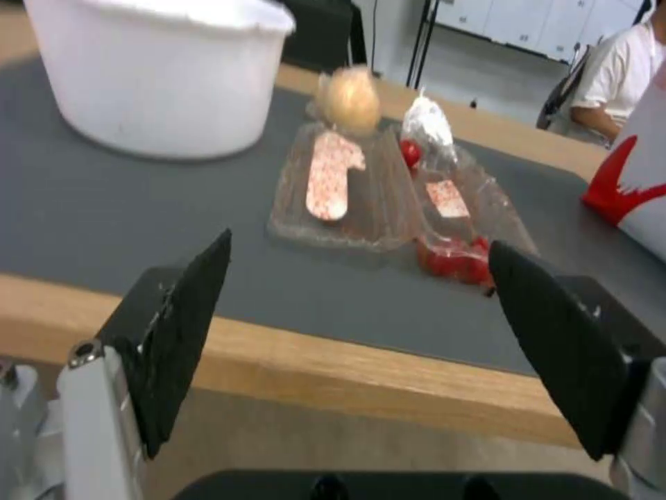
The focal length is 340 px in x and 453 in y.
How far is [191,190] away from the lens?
10.72 inches

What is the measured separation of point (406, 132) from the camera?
44.4 centimetres

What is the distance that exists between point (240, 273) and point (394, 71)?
287.2cm

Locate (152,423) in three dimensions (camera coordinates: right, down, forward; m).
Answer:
(-0.043, 0.031, 0.079)

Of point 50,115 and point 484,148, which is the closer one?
point 50,115

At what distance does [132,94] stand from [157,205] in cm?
7.3

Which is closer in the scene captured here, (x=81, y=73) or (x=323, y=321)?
(x=323, y=321)

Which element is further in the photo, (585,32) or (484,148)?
(585,32)

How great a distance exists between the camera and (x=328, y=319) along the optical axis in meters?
0.211

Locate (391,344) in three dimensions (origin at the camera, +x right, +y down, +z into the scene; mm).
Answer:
(37, 43, 209)

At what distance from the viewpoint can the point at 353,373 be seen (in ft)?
0.621

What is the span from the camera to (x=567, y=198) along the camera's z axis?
47.8 cm

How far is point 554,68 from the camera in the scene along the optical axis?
9.155ft

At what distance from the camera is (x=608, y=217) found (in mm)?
449

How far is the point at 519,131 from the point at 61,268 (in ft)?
2.597

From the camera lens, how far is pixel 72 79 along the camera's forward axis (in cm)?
26.7

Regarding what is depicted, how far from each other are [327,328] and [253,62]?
0.189m
